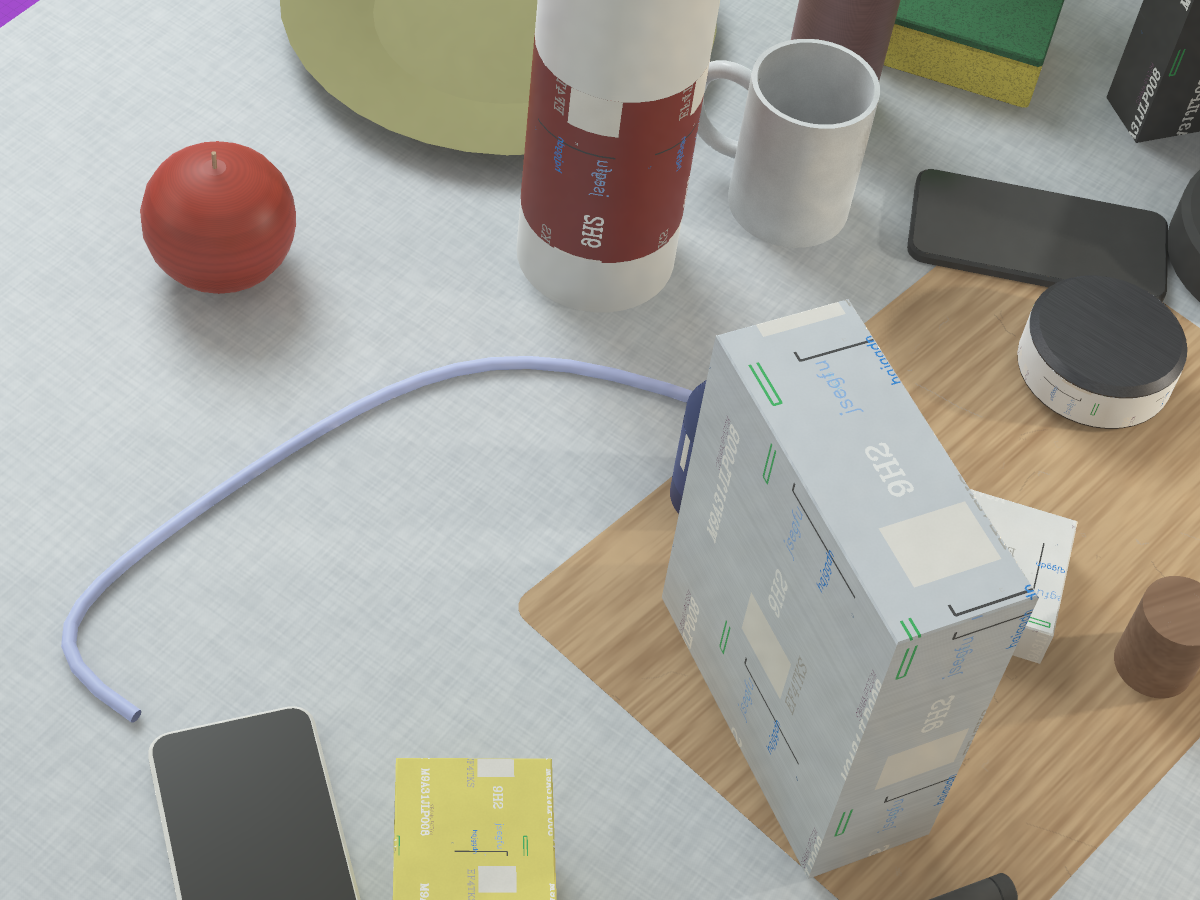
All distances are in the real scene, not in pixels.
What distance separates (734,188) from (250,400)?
0.300m

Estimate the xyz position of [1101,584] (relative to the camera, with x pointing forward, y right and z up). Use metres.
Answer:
(1.061, 0.253, -0.068)

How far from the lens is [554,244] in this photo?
1.110m

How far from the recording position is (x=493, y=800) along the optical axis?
0.874m

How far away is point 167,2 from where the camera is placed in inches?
49.55

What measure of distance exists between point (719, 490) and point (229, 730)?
9.82 inches

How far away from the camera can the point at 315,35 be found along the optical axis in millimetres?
1232

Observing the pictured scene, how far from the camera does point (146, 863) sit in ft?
3.029

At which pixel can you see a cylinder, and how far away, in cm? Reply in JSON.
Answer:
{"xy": [1162, 639], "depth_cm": 98.8}

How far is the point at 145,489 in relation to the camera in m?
1.044

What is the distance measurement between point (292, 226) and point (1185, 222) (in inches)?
19.47

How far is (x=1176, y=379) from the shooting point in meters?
1.109

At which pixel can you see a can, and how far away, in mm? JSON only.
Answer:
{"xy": [1101, 352], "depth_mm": 1109}

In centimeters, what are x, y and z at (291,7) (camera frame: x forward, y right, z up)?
(124.1, -18.2, 26.1)

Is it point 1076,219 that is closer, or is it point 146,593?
point 146,593

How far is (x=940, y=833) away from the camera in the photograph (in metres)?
0.967

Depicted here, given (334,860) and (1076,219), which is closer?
(334,860)

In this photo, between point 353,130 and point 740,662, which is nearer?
point 740,662

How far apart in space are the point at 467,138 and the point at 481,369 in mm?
160
